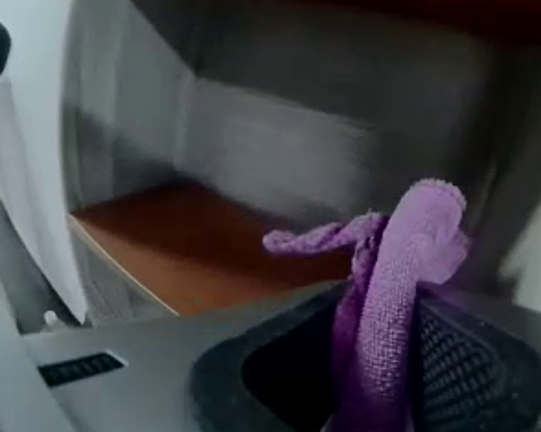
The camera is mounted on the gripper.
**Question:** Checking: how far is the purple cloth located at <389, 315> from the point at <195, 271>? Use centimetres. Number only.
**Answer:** 15.1

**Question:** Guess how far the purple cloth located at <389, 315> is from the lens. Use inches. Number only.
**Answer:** 3.2

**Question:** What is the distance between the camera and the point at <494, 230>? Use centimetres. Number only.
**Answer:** 13.2

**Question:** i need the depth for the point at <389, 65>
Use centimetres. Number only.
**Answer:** 16.9

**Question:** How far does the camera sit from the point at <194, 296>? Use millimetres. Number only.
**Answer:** 185

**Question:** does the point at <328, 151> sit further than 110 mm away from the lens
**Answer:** yes

